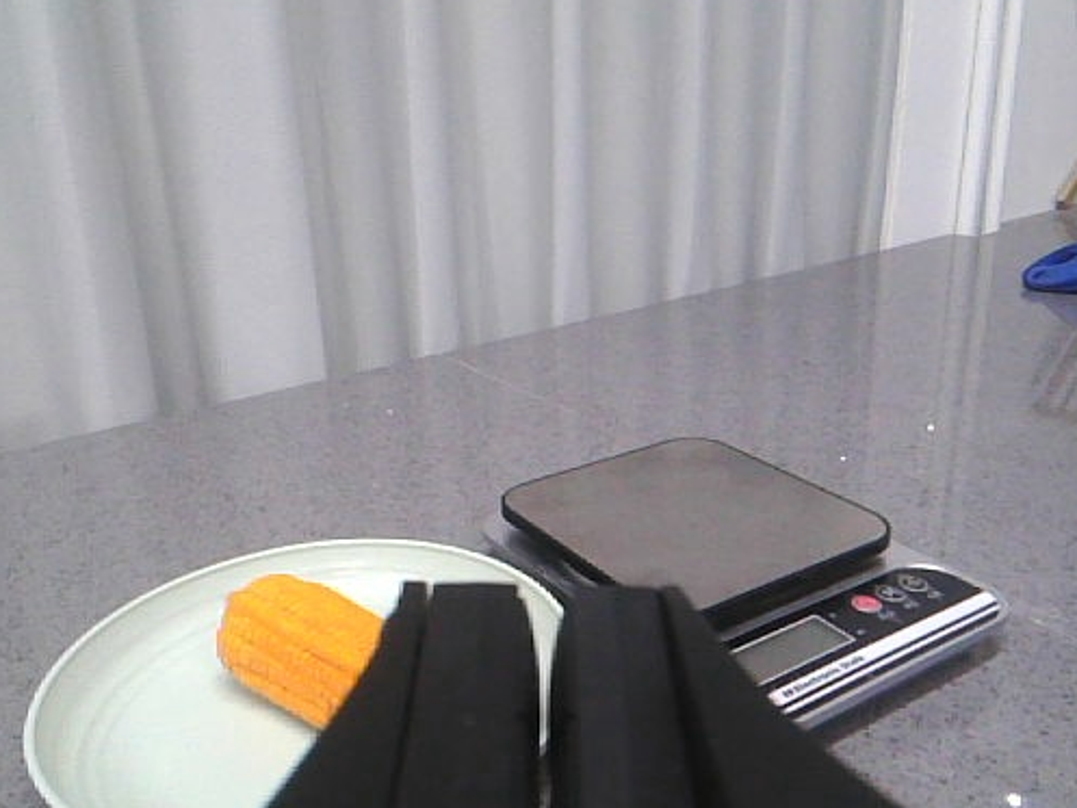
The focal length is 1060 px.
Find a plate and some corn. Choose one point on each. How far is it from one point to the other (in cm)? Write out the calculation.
Plate: pixel (152, 752), depth ≈ 39.5 cm
Corn: pixel (297, 644), depth ≈ 39.6 cm
Offset across the image ≈ 6.6 cm
Depth offset = 39.6 − 39.5 = 0.1 cm
Distance = √(offset across the image² + depth offset²) = √(6.6² + 0.1²) = 6.6 cm
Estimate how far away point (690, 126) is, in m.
0.945
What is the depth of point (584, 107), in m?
0.886
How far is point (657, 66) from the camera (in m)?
0.922
